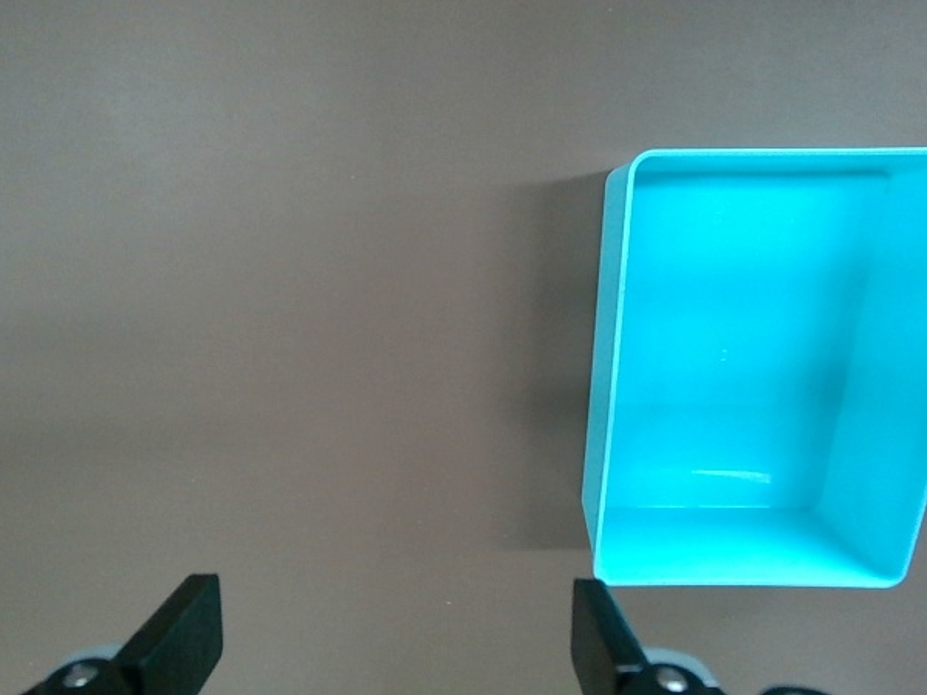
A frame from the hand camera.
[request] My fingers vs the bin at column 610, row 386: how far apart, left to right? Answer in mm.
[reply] right: 130
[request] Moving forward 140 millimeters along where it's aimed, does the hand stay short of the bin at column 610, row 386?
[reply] yes
